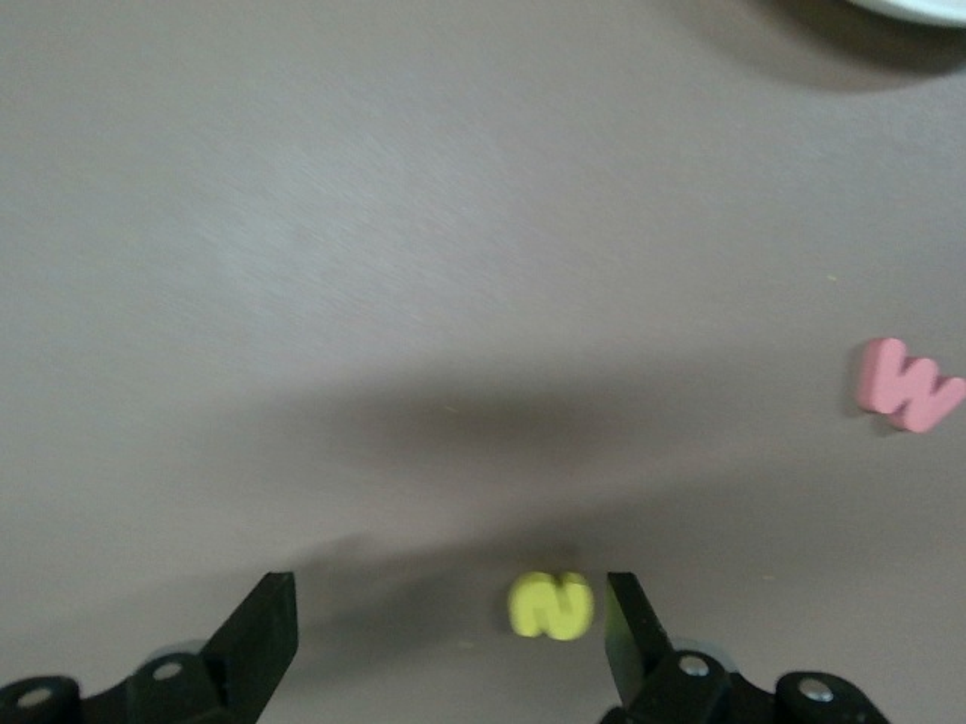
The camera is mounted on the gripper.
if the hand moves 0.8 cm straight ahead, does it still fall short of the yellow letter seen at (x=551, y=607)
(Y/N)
Y
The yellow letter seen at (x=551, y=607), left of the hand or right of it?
right
